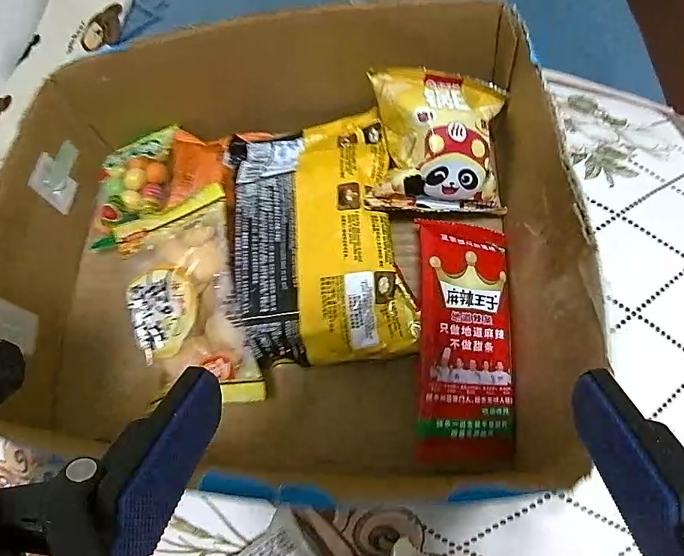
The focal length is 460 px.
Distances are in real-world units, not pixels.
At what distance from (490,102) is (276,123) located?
0.474ft

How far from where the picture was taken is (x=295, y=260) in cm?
25.2

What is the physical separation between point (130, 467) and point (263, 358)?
0.584ft

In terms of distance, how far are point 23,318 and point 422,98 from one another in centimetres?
29.6

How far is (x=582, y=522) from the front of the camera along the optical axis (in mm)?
195

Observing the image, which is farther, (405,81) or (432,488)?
(405,81)

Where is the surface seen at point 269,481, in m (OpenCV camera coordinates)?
(-0.025, 0.068, 0.143)

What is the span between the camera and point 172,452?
3.44 inches

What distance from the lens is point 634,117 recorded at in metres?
0.297

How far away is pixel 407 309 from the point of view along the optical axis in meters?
0.239

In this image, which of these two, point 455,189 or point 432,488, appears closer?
point 432,488

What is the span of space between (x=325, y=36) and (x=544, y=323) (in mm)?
193

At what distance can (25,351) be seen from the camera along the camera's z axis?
0.264 m

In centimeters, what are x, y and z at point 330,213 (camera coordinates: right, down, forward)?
(-0.6, -3.5, 25.3)

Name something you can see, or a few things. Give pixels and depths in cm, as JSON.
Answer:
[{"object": "black-and-yellow bag", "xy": [317, 243], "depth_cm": 25.1}, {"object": "cardboard box", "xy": [293, 64], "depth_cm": 25.7}, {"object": "red strip pack", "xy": [461, 334], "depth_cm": 23.0}, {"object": "panda chip bag", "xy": [446, 147], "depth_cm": 23.5}]

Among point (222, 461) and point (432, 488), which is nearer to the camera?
point (432, 488)

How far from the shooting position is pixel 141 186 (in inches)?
11.86

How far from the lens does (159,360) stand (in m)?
0.251
